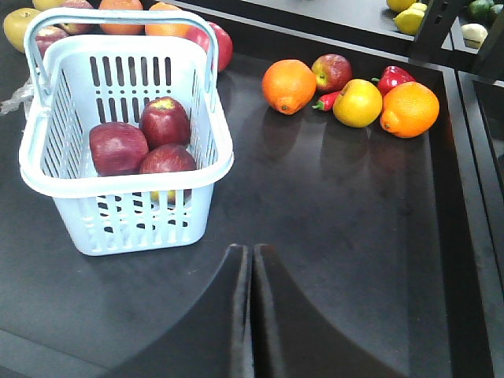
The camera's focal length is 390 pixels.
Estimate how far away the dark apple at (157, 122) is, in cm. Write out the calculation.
Real size ≈ 6.8 cm
Endpoints: (139, 125), (188, 119)
Size in pixels = √((188 − 139)² + (125 − 119)²) = 49 px
Depth = focal length × real size / size in pixels = 390 × 6.8 / 49 = 54.1 cm
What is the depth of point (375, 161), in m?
0.64
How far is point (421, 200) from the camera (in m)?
0.58
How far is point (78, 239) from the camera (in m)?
0.42
